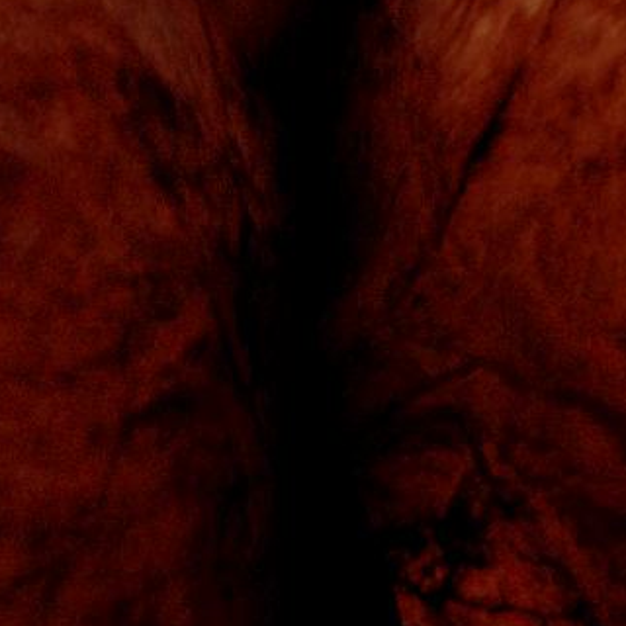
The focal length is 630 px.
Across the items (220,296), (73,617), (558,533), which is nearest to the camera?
(73,617)

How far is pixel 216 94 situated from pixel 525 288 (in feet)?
6.87

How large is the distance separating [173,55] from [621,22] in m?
2.06

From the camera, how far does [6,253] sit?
2.23 meters

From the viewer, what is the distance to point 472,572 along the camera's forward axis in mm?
4023

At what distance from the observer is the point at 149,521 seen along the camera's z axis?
286 cm

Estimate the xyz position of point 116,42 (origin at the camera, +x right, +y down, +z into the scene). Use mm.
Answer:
(-801, -1050, 2652)

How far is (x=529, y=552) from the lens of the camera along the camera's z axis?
3805 millimetres

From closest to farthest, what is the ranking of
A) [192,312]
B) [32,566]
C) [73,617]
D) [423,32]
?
[32,566] < [73,617] < [192,312] < [423,32]

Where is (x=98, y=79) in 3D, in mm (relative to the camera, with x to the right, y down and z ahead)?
(-854, -888, 2574)

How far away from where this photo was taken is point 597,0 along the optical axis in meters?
3.37

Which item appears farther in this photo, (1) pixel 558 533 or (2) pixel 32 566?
(1) pixel 558 533

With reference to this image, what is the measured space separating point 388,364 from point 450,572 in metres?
1.56

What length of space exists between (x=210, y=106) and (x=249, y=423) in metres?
1.77

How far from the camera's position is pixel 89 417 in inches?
99.8

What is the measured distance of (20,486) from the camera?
2.25m

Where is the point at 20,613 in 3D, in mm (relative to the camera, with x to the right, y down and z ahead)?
(-1164, 1192, 2239)

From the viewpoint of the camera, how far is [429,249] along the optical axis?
4.67m

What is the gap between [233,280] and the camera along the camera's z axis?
11.8 feet

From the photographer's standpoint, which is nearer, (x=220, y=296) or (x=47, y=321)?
(x=47, y=321)

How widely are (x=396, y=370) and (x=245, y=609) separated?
6.67ft

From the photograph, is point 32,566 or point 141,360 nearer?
point 32,566

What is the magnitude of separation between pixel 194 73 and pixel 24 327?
1.58m
